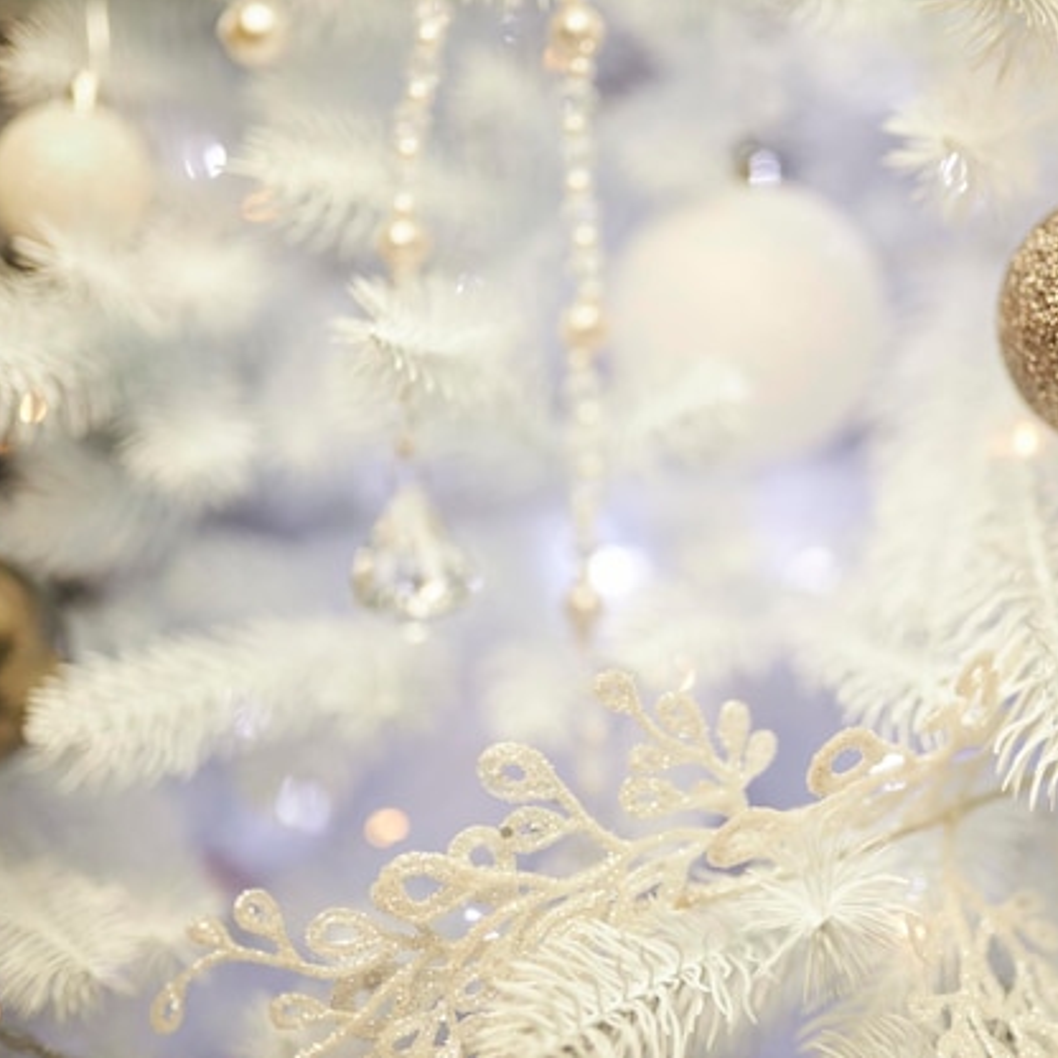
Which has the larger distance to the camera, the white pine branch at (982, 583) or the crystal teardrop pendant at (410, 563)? crystal teardrop pendant
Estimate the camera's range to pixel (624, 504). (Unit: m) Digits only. 0.644
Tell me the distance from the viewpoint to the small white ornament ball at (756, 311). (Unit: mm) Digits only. 587
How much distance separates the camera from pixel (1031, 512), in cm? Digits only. 49.8
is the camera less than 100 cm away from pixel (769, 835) yes
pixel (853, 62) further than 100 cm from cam no
